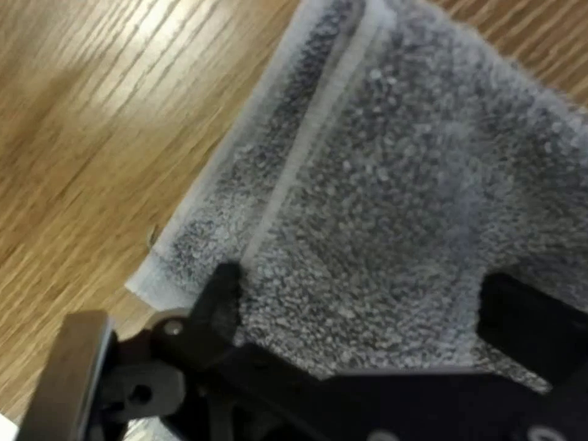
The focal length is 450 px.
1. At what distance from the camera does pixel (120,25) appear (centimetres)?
About 13.7 cm
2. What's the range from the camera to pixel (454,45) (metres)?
About 0.125 m
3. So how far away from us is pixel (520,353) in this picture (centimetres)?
About 13.7 cm
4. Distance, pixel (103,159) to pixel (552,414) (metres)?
About 0.142 m
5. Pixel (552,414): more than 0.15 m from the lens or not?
Nope
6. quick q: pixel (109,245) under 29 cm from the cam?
Yep
